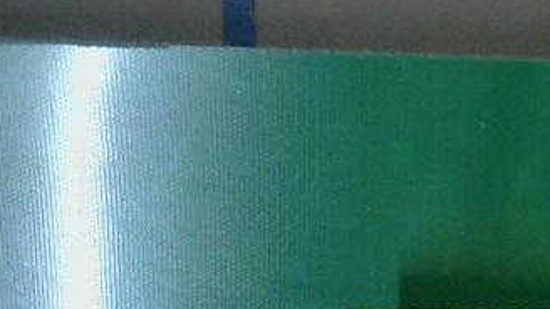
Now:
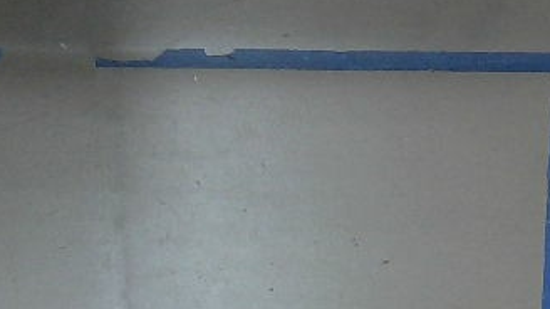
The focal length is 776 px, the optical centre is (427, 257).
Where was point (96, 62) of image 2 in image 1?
out of view
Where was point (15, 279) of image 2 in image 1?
out of view
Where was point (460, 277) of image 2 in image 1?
out of view
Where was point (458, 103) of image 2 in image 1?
out of view
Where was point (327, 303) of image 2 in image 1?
out of view
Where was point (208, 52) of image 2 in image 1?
out of view
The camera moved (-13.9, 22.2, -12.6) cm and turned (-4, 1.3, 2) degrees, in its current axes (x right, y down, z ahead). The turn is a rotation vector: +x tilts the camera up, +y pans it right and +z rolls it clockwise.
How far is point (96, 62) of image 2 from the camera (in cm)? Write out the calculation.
Match in image 1: out of view, so can't triangulate
Depth ≈ 41.6 cm
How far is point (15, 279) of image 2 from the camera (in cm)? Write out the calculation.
Match in image 1: out of view, so can't triangulate
Depth ≈ 44.7 cm
